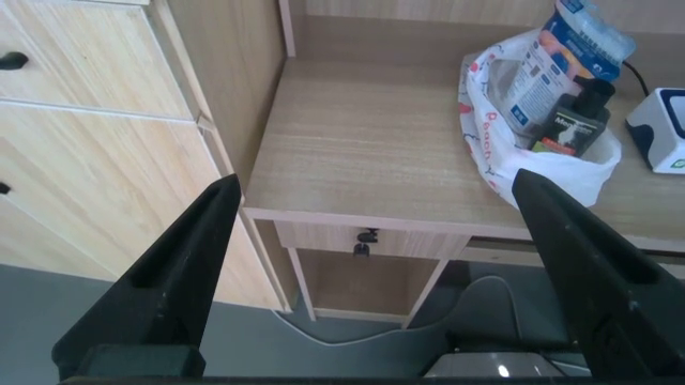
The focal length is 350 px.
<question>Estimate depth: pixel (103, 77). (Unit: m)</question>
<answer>about 0.366 m</answer>
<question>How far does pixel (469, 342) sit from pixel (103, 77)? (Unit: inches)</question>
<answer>about 41.9 in</answer>
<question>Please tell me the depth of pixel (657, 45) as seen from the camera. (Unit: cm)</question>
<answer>about 68.0 cm</answer>
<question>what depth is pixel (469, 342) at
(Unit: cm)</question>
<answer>about 104.5 cm</answer>
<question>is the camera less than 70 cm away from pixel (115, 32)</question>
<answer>yes</answer>
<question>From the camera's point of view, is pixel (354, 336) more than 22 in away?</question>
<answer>yes</answer>
